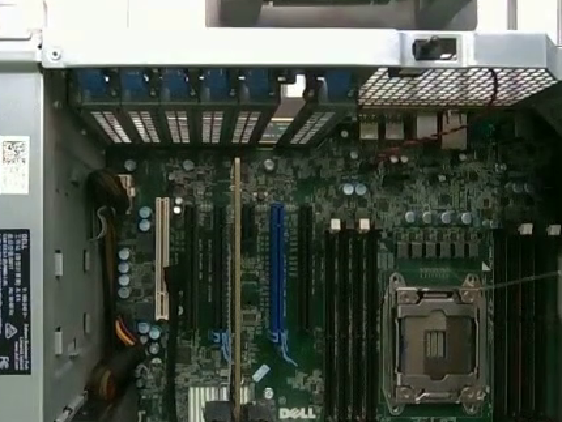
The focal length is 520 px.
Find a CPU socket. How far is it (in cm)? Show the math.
Pixel: (435, 356)
Endpoints: (435, 288), (435, 403)
Span in the image = 403 - 288 = 115 px
Actual span ≈ 8.3 cm
Depth = focal length × actual span / span in the image = 520 × 8.3 / 115 = 37.5 cm
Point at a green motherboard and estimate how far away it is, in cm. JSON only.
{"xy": [365, 231], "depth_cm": 35.9}
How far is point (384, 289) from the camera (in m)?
0.37
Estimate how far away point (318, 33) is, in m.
0.22
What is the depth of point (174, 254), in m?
0.37
